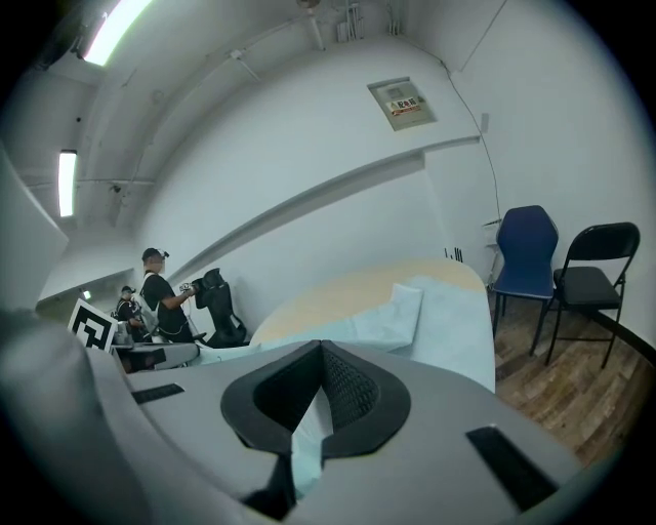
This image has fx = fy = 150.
Estimate the camera's range to the surface at (223, 139).
a: 1.179 metres
b: 0.262 metres
c: 2.497 metres
d: 0.556 metres
a

Looking at this photo, is the surface at (244, 296) farther from the camera than the surface at (435, 208)?
a: No
b: Yes
b

Which has the larger distance to the camera, the surface at (277, 217) or the surface at (309, 168)?
a: the surface at (309, 168)
b: the surface at (277, 217)
b

What's the distance between the surface at (435, 208) and the surface at (457, 196)?
a: 0.317 metres
b: 0.224 metres
b

depth from camera for the surface at (457, 196)
a: 0.101 metres
b: 0.218 metres
c: 1.018 metres
d: 0.471 metres
c

Work out how far the surface at (426, 233) is from the camera's viewpoint.
a: 0.572 metres
b: 1.227 metres
b

